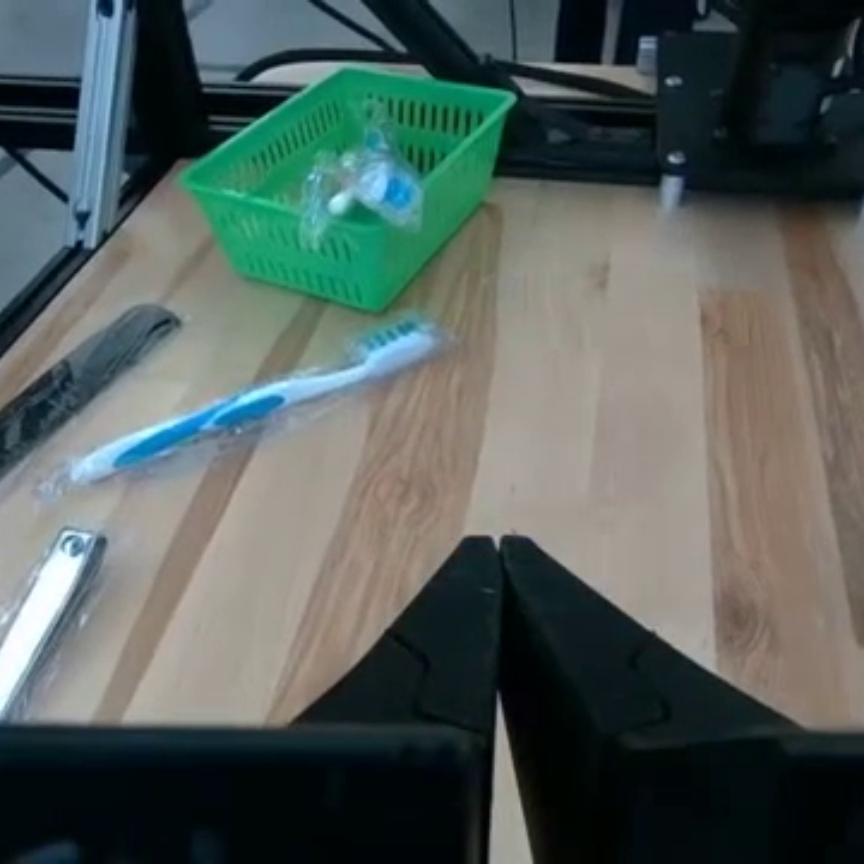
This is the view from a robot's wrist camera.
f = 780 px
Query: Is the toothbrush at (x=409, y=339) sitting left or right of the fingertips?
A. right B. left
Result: B
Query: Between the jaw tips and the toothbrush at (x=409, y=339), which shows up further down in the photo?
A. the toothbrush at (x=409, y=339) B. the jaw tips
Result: B
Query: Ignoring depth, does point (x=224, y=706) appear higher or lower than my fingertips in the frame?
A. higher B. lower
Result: B
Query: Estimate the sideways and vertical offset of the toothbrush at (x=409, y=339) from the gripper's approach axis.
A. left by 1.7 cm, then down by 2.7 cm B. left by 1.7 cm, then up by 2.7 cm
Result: A
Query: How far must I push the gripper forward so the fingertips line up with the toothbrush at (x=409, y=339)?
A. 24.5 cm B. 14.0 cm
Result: A
